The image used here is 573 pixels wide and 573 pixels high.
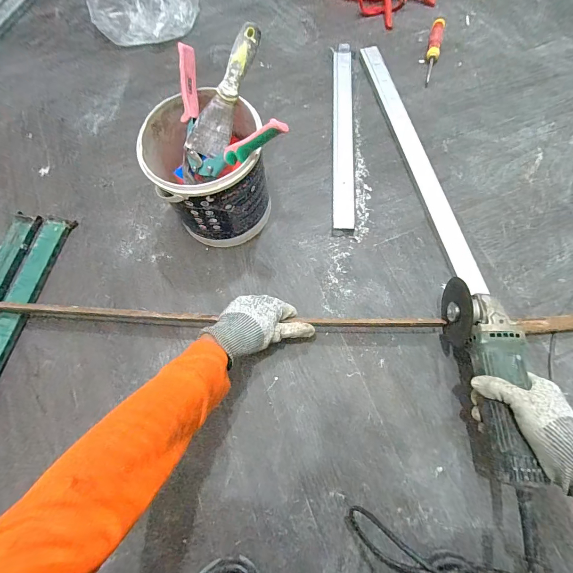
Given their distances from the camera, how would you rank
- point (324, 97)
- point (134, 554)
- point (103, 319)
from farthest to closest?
point (324, 97)
point (103, 319)
point (134, 554)

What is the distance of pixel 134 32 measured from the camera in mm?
780

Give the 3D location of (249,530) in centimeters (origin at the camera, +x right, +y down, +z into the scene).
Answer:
(-5.5, 36.2, 49.2)

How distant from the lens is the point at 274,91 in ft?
2.41

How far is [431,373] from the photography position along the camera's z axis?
54.6 cm

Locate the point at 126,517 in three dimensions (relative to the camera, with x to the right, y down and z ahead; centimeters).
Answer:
(-12.3, 17.8, 25.5)

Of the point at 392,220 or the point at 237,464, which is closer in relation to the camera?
the point at 237,464

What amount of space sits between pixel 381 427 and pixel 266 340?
0.23m

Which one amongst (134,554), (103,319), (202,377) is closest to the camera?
(202,377)

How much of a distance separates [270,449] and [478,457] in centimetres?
31.7

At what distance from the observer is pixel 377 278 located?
23.54 inches

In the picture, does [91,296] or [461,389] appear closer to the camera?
[461,389]

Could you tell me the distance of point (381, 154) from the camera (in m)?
0.68

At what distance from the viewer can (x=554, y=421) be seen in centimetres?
37.1

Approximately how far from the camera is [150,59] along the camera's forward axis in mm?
761

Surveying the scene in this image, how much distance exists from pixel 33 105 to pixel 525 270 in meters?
1.06

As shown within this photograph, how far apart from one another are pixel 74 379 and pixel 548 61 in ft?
3.83

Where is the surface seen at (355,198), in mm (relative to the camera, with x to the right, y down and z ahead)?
(133, -171, 643)

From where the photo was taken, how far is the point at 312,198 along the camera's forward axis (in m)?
0.64

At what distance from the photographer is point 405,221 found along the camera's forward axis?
0.63 metres

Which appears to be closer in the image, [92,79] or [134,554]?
[134,554]

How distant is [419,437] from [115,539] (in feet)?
1.43

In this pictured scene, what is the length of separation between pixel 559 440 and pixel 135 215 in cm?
72.7
